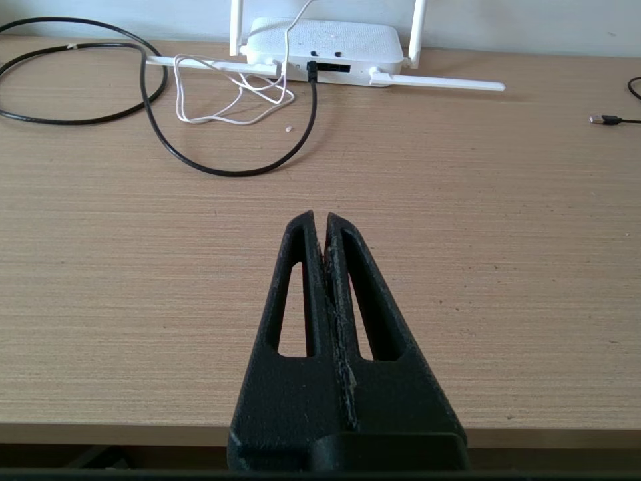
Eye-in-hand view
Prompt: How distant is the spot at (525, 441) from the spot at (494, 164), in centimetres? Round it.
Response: ~28 centimetres

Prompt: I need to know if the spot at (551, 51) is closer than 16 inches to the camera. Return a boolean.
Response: false

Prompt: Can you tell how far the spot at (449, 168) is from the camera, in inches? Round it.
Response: Approximately 18 inches.

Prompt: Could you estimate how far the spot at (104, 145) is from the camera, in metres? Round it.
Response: That's 0.43 metres.

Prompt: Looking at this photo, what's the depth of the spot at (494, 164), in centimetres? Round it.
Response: Maybe 47 centimetres.

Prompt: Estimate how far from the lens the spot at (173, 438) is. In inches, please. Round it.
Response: It's 10 inches away.

